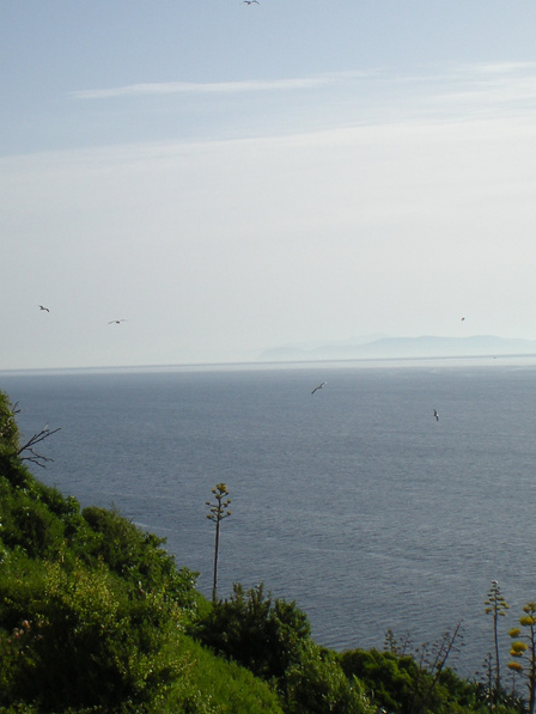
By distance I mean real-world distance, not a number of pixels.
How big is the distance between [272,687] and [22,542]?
8227mm

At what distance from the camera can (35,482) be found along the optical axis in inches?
1154

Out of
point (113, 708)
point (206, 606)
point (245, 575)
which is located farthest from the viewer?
point (245, 575)

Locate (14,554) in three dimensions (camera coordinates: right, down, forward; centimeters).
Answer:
(-697, 540, 2437)

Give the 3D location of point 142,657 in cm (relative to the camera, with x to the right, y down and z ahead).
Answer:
(-220, 524, 1575)

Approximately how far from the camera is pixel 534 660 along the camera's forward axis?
17.1 meters

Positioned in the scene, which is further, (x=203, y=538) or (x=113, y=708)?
(x=203, y=538)

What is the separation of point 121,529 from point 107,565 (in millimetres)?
4219

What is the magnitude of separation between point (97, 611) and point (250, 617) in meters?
9.57

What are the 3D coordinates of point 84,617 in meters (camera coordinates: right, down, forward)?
(-3.25, 4.58, 15.77)

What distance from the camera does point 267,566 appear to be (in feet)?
175

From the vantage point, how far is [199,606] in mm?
29617

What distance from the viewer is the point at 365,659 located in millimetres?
31664

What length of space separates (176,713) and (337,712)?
170 inches

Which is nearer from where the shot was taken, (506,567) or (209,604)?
(209,604)

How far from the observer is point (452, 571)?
53.6m

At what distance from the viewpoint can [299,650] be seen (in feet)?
78.2

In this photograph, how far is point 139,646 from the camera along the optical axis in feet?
52.9

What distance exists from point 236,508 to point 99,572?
49020 mm

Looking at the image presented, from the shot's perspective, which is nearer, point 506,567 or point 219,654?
point 219,654

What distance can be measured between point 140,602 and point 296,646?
8.26 m

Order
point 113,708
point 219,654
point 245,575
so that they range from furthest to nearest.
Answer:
point 245,575 → point 219,654 → point 113,708

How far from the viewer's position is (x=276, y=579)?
5033 cm
